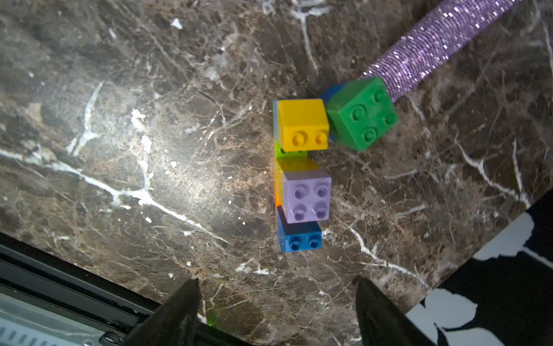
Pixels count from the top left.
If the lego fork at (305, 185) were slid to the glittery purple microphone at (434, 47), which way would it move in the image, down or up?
Up
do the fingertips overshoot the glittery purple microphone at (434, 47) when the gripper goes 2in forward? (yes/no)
No
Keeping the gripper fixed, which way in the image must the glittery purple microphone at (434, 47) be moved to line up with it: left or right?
Left
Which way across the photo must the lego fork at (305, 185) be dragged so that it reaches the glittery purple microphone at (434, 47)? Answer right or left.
Right
